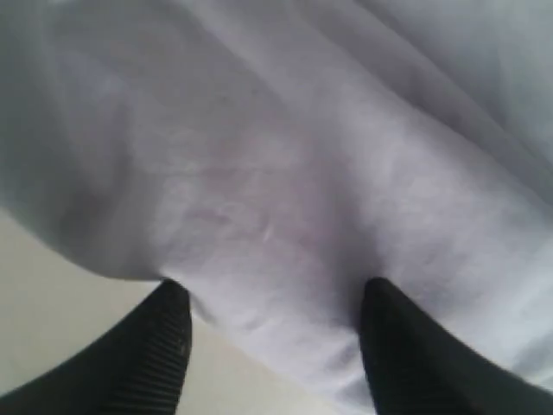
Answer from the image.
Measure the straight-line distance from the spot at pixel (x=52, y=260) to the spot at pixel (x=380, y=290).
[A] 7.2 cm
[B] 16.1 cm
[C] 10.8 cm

C

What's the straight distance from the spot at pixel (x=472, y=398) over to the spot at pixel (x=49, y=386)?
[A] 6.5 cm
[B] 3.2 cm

A

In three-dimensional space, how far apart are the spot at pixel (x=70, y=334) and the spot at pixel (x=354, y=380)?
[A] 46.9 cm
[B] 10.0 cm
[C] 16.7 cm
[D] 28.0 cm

B

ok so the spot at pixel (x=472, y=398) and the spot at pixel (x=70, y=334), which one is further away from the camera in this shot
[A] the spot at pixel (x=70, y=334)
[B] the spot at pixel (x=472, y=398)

A

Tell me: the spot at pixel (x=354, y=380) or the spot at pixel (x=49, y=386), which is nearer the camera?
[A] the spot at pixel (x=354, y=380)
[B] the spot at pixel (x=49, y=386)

B

